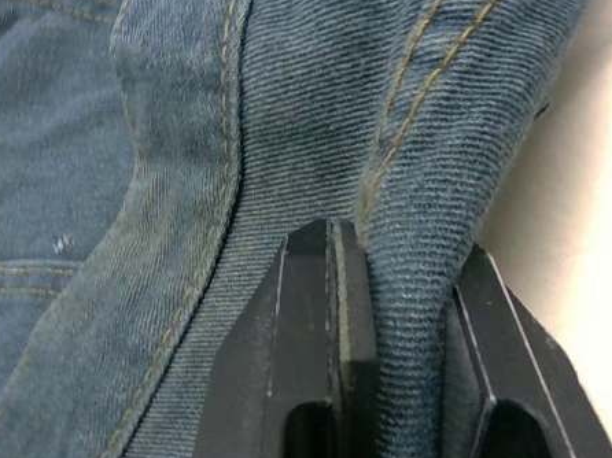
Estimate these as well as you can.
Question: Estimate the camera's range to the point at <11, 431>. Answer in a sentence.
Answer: It's about 11.1 centimetres away.

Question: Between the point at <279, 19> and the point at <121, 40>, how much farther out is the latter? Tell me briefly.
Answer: Approximately 2.1 centimetres.

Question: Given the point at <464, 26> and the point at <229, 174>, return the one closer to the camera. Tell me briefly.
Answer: Should be the point at <464, 26>.

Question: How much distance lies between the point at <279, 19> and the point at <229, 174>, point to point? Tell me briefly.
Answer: Looks like 3.0 centimetres.

